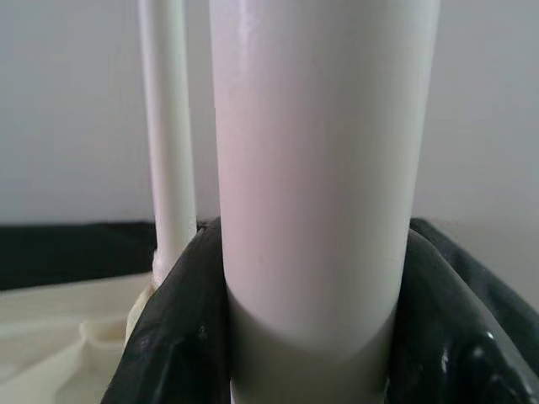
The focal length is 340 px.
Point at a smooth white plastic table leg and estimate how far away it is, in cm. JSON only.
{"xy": [321, 80], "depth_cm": 5.3}
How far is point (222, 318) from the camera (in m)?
0.063
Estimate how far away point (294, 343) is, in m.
0.060
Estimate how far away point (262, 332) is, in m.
0.062
